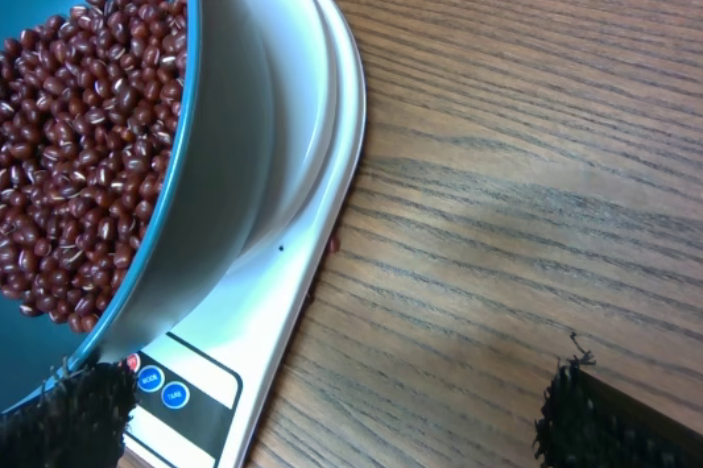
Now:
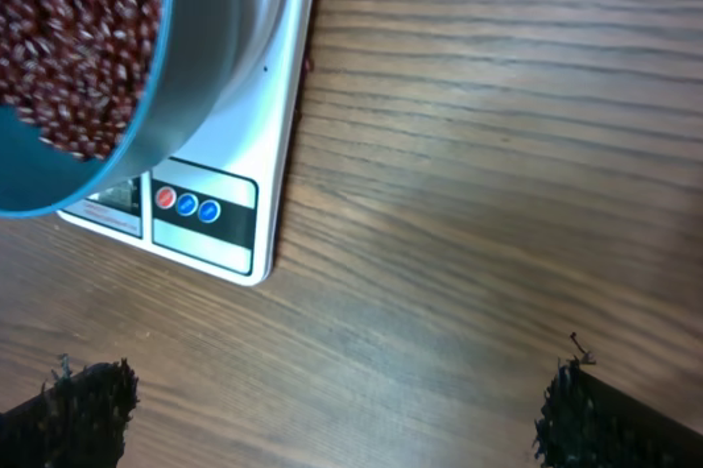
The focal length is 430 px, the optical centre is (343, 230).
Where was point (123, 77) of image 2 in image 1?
[104, 235]
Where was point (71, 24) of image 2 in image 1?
[68, 158]
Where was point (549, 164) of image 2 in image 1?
hidden
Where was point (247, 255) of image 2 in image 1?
[211, 460]
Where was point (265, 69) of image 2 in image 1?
[282, 248]
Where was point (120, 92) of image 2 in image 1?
[97, 251]
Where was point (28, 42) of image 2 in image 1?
[13, 168]
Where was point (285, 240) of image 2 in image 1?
[263, 445]
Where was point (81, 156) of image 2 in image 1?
[30, 310]
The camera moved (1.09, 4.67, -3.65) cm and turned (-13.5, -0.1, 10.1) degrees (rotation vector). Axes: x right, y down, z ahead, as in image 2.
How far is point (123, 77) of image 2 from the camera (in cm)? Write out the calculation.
In image 1: (104, 235)
Lens distortion: small
Corrected for the turn = (104, 235) rotated by (13.5, 0.1, -10.1) degrees = (97, 176)
Parallax in y = 176 - 77 = 99 px
Pixels from centre = 176 - 230 = -54 px
Depth = (focal length * move down - pixels from centre * move ahead) / parallax = (430 * 4.67 - (-54) * (-3.65)) / 99 = (2008.1 - 197.1) / 99 = 1811 / 99 = 18.3 cm
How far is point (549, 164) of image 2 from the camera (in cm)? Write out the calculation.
In image 1: hidden, so can't triangulate
Depth by eye ~ 18.7 cm
